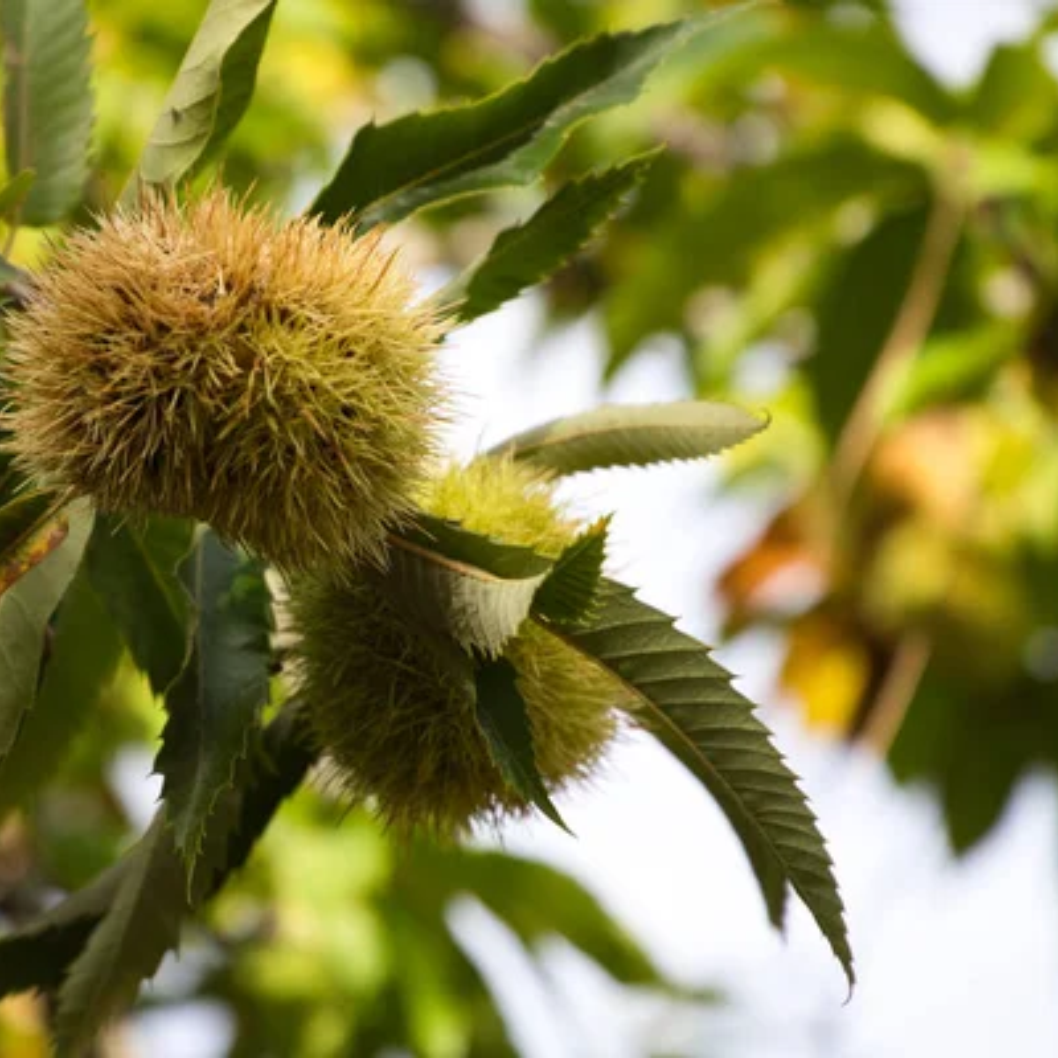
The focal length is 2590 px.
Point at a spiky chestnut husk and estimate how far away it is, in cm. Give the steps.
Location: (231, 376)
Opposite edges: (9, 324), (432, 429)
Apparent span = sqrt((432 - 9)^2 + (429 - 324)^2) = 436 px
Actual span: about 7.4 cm
Distance = focal length * actual span / apparent span = 2590 * 7.4 / 436 = 44.0 cm
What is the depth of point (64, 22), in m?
0.527
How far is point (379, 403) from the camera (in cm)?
44.7
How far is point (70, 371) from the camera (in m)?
0.444
